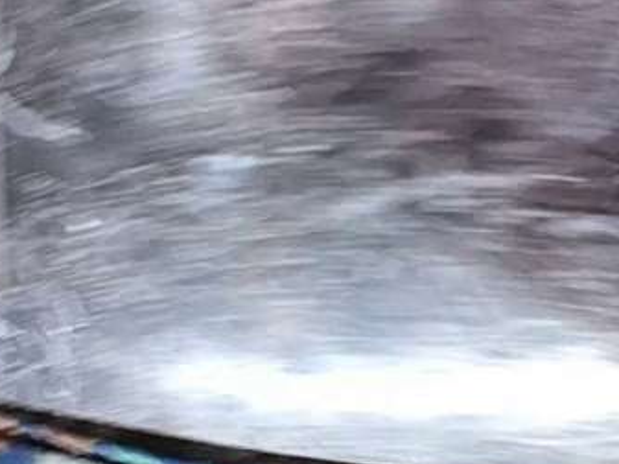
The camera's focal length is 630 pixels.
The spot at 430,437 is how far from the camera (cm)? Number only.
15.3

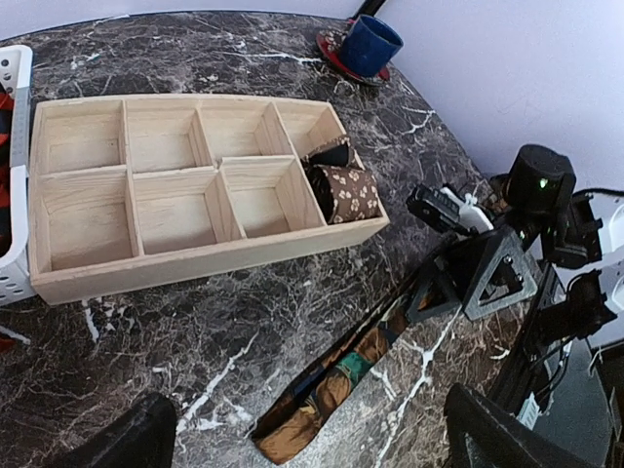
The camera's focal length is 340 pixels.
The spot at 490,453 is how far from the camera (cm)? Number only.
6.4

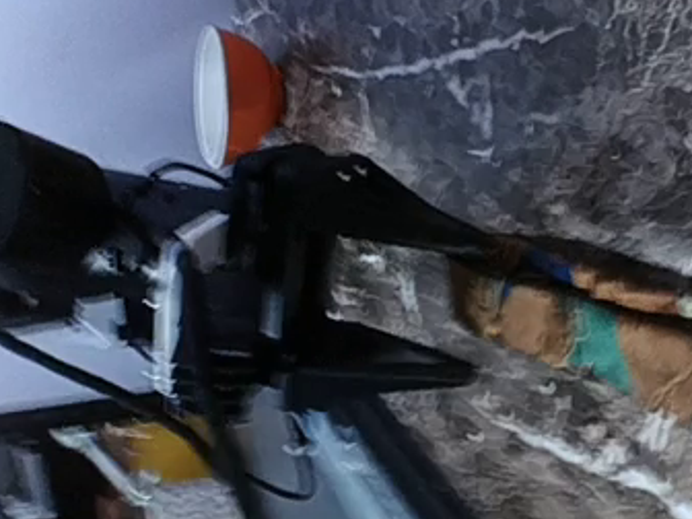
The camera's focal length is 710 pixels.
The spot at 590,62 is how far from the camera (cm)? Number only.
23.3

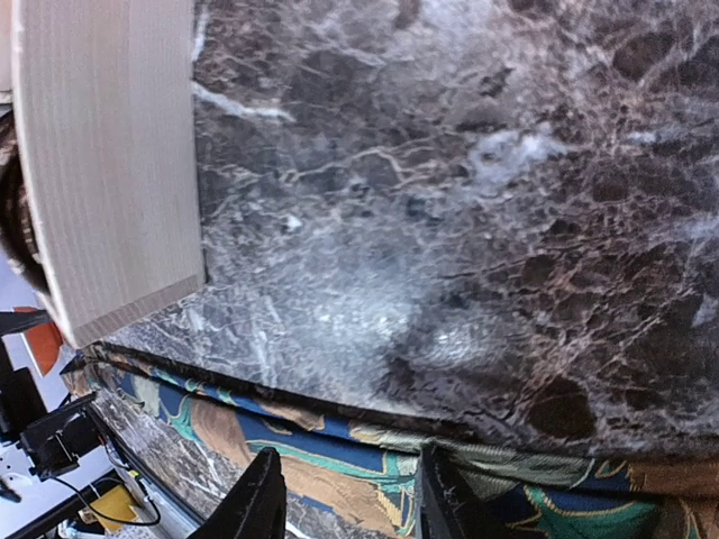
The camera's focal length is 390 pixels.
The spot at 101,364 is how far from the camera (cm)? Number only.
28.4

